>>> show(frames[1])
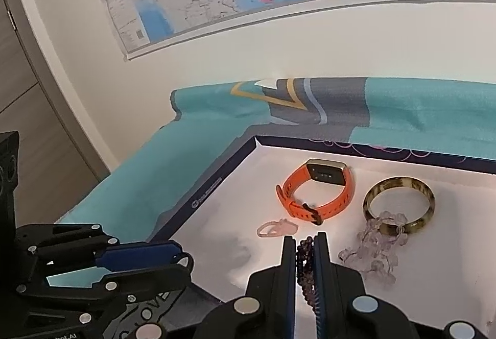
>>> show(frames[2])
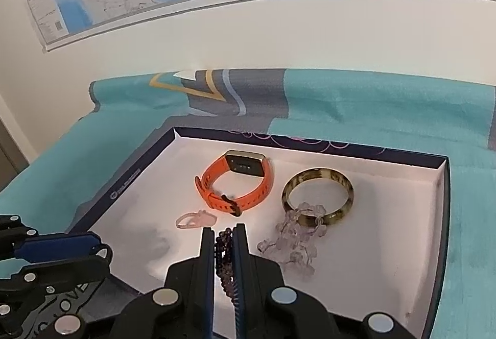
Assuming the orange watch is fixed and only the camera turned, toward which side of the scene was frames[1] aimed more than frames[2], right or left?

left

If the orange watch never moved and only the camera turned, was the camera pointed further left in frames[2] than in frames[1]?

no

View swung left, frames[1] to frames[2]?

no

